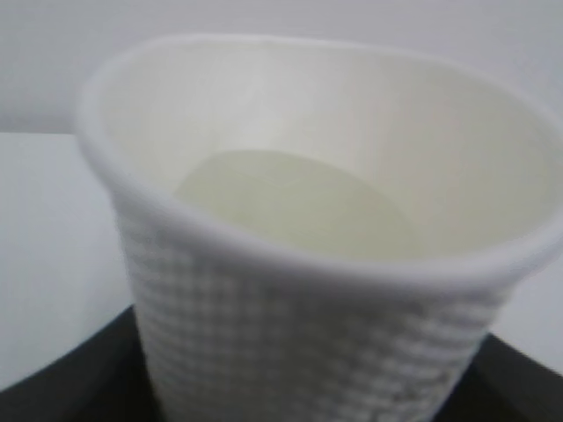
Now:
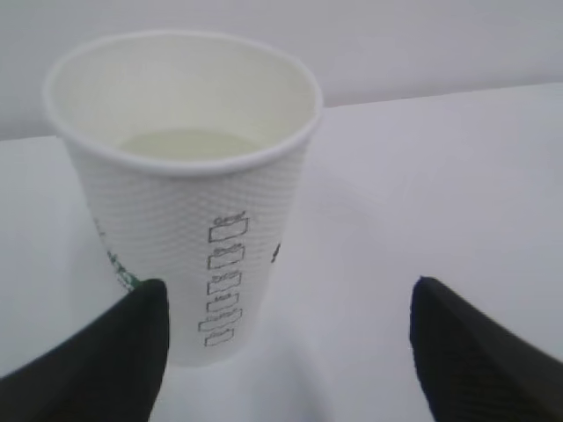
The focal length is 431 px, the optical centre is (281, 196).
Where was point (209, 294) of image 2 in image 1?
out of view
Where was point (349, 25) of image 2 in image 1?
[428, 54]
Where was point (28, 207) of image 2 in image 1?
[23, 221]
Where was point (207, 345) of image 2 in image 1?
out of view
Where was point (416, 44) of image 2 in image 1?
[499, 85]
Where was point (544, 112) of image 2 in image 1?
out of view
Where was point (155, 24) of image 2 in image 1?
[207, 23]
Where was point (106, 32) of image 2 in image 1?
[150, 24]
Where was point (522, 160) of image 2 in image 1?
out of view
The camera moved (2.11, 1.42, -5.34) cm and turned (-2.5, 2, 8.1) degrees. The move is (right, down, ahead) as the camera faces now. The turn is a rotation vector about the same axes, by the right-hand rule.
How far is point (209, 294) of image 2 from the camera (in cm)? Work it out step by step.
Match in image 1: out of view, so can't triangulate
Depth ≈ 15.0 cm
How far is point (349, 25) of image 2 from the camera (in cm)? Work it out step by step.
Match in image 1: (428, 54)
Lens distortion: small
Without the rotation = (428, 54) rotated by (2.5, -2, -8.1) degrees = (391, 16)
Parallax in x = 391 − 349 = 42 px
Pixels from centre = 391 − 281 = 110 px
Depth = (focal length × move right − pixels from centre × move ahead) / parallax = (431 × 2.11 − 110 × (-5.34)) / 42 = (909.41 − (-587.4)) / 42 = 1496.81 / 42 = 35.6 cm
